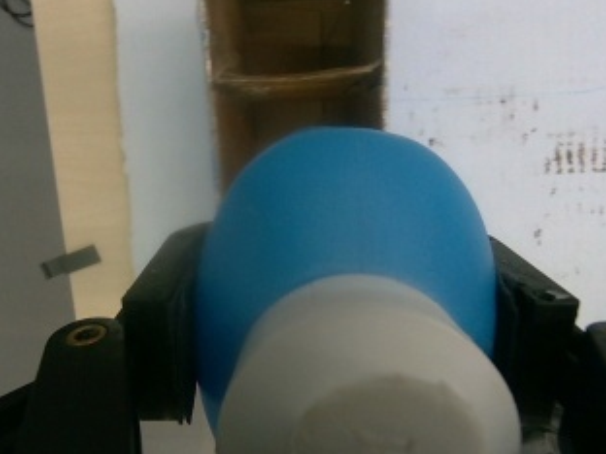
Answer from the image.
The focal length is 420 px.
Prompt: Is it the surface at 53,200 or the surface at 113,183 that's closer to the camera?
Response: surface at 113,183

Prompt: Is it the surface at 313,53 or the surface at 591,389 that's closer to the camera?
Response: surface at 591,389

Prompt: Is it the surface at 22,45 or the surface at 579,206 that's closer to the camera?
Response: surface at 579,206

Prompt: Tell me the distance from the viewpoint to the surface at 548,68. Answer in cm. Roughly is fine. Number only.
Response: 40

